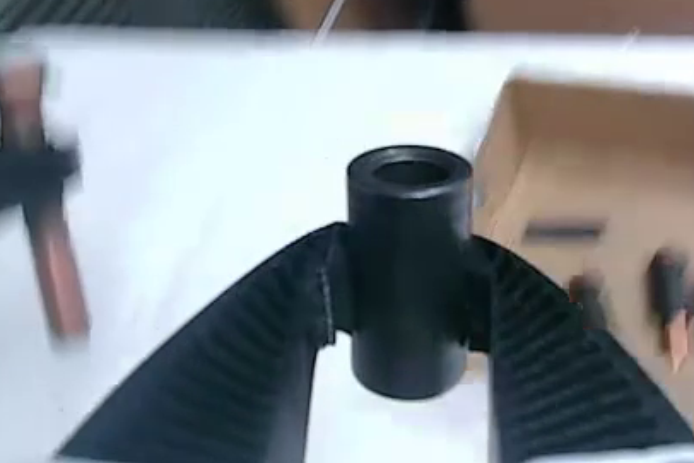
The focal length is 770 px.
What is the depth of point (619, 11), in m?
1.70
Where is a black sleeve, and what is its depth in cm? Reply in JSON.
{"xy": [411, 243], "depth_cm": 12.7}
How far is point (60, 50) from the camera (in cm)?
75.8
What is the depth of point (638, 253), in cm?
46.6
